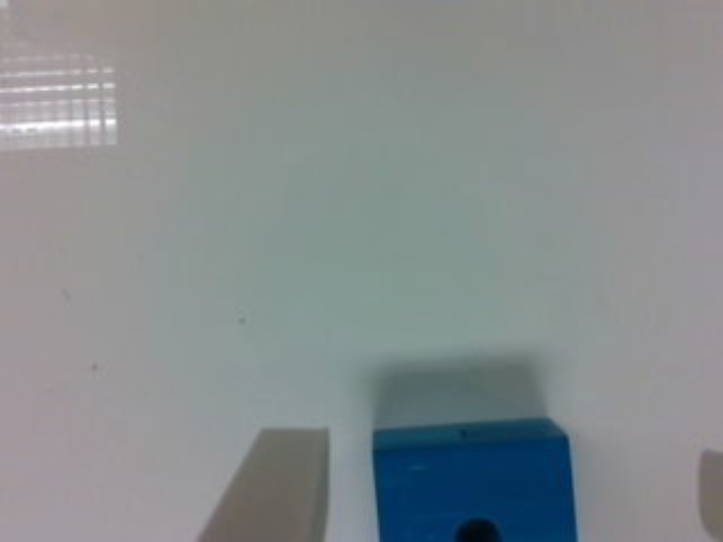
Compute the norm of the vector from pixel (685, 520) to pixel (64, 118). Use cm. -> approx. 28.5 centimetres
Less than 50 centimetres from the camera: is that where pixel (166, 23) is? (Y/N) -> Y
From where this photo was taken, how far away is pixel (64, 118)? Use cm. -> approx. 26.8 centimetres
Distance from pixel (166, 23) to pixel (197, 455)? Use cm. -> approx. 16.7 centimetres
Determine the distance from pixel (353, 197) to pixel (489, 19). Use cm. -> approx. 8.6 centimetres
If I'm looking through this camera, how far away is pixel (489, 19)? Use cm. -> approx. 26.8 centimetres
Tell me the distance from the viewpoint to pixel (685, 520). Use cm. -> approx. 27.0 centimetres
